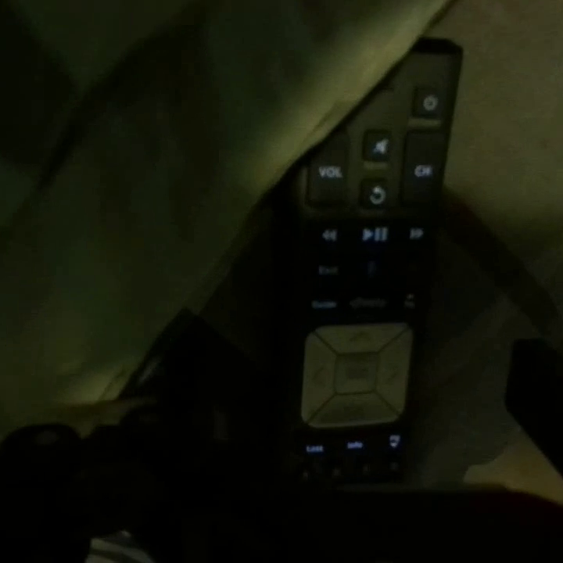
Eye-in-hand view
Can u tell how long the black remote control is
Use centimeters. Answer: Approximately 11.4 centimetres.
